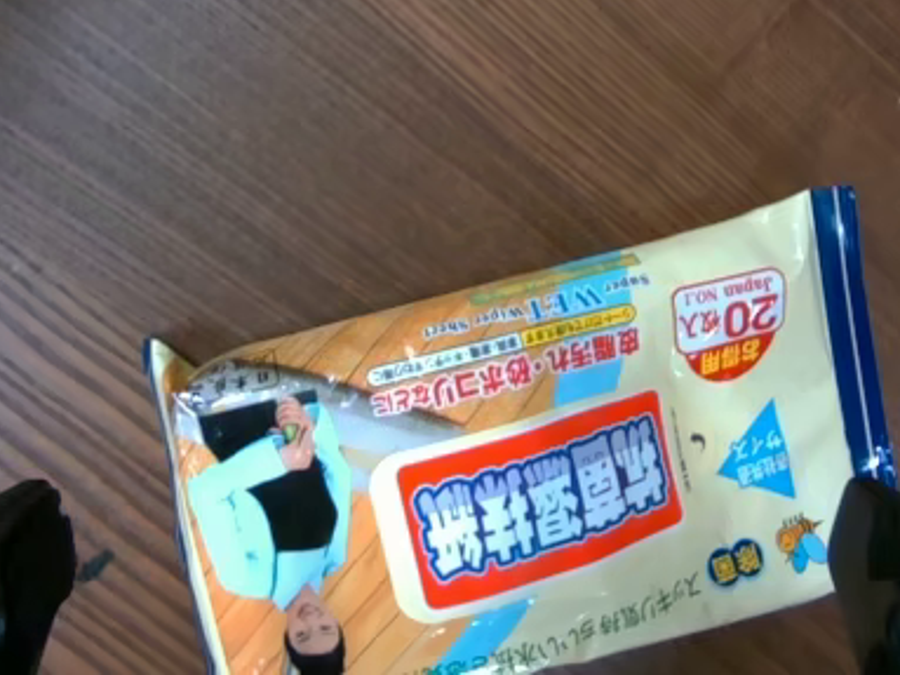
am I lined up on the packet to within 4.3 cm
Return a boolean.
False
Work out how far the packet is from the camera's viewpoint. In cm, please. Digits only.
21
